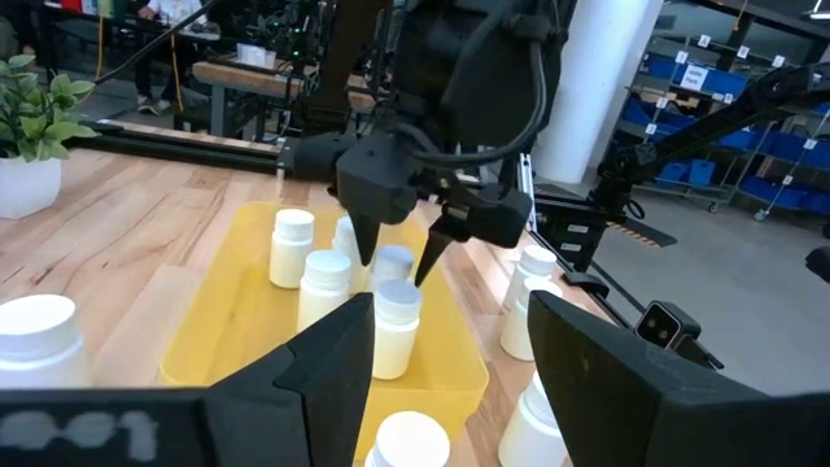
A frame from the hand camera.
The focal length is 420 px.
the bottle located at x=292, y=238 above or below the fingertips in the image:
above
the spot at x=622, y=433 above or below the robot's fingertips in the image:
below
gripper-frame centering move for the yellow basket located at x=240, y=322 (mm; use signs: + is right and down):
(-162, 134)
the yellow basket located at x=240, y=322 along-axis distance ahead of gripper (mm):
213
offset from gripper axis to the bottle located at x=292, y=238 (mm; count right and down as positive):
(-128, 79)
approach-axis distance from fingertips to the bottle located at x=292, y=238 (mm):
271
